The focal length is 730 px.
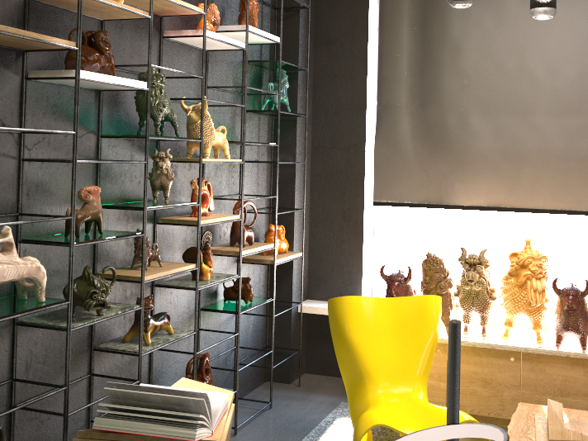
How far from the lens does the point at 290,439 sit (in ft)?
14.6

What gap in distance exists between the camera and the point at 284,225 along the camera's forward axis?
539 centimetres

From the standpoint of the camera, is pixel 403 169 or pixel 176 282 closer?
pixel 176 282

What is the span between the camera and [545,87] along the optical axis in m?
4.89

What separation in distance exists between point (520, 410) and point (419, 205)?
68.4 inches

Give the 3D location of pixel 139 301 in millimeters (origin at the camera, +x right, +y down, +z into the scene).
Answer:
(-738, 381, 3642)

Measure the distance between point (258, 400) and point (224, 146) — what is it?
1.87 m

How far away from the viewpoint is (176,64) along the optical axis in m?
4.10

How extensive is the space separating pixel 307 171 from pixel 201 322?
1.54 metres

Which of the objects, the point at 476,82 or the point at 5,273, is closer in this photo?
the point at 5,273

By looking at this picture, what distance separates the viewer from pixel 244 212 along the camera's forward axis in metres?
4.77

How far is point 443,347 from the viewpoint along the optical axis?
15.4 feet

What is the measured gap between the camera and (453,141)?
513cm

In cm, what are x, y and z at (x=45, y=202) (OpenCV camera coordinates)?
(-107, -8, 324)

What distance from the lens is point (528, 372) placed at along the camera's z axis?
14.8 feet

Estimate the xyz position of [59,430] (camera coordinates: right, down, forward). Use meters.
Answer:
(-1.04, 0.93, 3.45)

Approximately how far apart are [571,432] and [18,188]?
273cm

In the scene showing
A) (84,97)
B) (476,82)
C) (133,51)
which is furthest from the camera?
(476,82)

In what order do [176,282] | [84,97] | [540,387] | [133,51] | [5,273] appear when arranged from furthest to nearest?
[540,387] > [176,282] > [133,51] > [84,97] > [5,273]

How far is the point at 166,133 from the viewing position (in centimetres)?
406

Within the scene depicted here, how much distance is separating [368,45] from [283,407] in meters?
2.64

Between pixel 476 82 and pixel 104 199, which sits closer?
pixel 104 199

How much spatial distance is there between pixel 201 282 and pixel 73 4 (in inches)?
65.6
